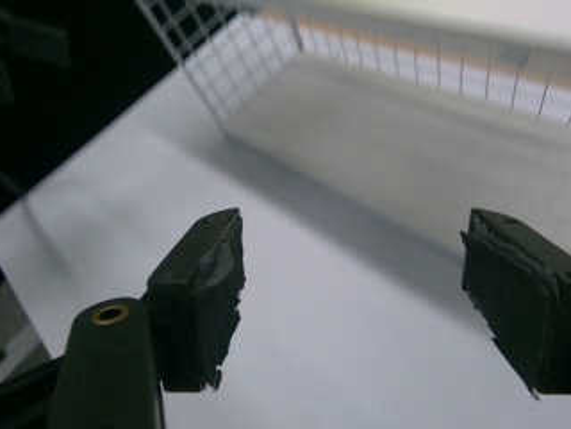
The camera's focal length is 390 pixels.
**Out of the spot at (x=295, y=75) and the spot at (x=507, y=379), which is closer in?**
spot at (x=507, y=379)

**Need depth of the spot at (x=215, y=138) from the camera. In inches, please. Digits only.**
19.1

**Depth check: which is nearer the camera, the spot at (x=504, y=134) or the spot at (x=288, y=188)?**
spot at (x=504, y=134)

**how far away is the spot at (x=125, y=333) from the camera in this shot
In inches, please. Digits only.**
2.5

**What's the depth to the spot at (x=99, y=242), in inches? Digits only.**
17.9

**Measure the spot at (x=99, y=242) to the spot at (x=504, y=134), straight line. In inches, please. Digits only.**
17.1

